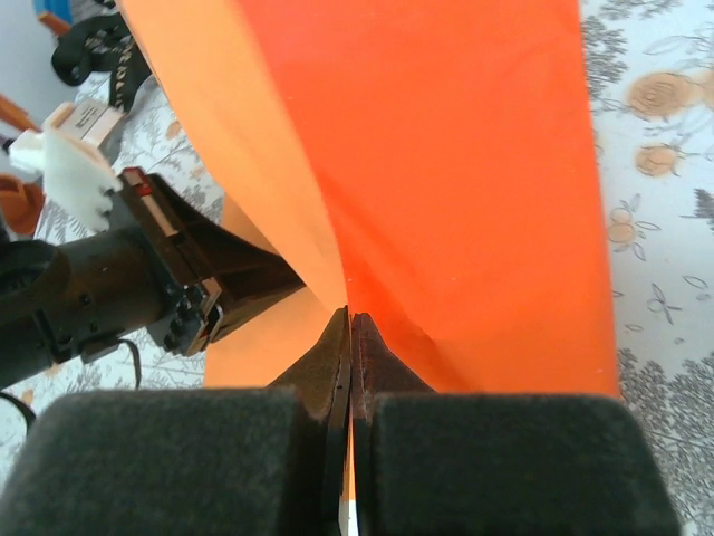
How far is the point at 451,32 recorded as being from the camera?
0.987 feet

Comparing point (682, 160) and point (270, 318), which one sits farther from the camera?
point (270, 318)

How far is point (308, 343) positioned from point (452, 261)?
11.5 centimetres

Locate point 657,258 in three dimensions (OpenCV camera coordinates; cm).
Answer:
(15.4, -0.4, 22.5)

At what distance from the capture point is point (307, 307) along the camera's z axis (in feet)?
1.019

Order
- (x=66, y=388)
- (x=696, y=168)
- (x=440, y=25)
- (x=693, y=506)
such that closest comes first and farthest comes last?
(x=693, y=506), (x=696, y=168), (x=440, y=25), (x=66, y=388)

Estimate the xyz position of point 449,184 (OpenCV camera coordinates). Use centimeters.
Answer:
(5.6, -5.1, 27.4)

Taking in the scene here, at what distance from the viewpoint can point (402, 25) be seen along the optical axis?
0.318 metres

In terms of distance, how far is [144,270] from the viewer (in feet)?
0.754

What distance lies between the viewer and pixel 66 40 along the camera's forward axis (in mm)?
505

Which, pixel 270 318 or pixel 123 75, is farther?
pixel 123 75

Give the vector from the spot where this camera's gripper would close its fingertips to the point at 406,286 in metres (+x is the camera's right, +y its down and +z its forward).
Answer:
(0.031, -0.007, 0.118)

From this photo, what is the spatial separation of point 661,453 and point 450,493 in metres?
0.235

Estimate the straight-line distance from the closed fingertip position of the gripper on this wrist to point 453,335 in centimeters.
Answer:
11.4

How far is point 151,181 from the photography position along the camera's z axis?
0.819ft

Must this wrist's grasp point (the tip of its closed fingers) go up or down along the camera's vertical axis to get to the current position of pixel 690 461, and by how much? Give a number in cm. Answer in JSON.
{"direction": "down", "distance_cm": 7.1}

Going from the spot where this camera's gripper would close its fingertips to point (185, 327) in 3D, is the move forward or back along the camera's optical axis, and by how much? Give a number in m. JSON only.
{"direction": "forward", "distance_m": 0.095}

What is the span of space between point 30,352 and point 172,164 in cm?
26.2

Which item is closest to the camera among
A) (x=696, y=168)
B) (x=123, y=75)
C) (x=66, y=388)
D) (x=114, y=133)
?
(x=696, y=168)

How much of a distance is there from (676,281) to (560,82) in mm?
133

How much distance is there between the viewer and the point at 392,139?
29.7 cm

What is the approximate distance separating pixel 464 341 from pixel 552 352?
0.046 m

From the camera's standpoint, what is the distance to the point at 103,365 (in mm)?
395

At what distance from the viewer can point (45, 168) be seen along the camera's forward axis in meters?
0.258

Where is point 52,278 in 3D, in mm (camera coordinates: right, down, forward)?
(-142, 6, 201)

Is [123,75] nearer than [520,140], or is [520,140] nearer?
[520,140]

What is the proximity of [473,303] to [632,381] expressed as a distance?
86 mm
